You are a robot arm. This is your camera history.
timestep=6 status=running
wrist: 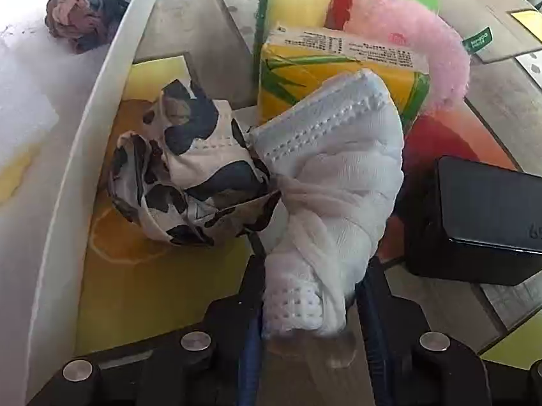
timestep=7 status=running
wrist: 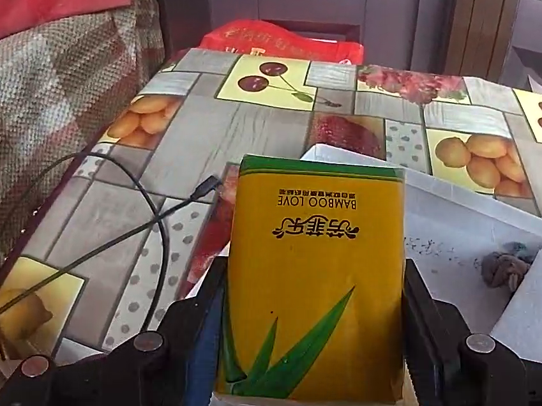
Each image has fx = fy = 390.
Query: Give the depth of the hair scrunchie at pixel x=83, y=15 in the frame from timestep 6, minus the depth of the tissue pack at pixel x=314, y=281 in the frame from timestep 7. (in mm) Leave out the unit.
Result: 90
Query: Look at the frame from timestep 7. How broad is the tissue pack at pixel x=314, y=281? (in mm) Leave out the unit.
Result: 46
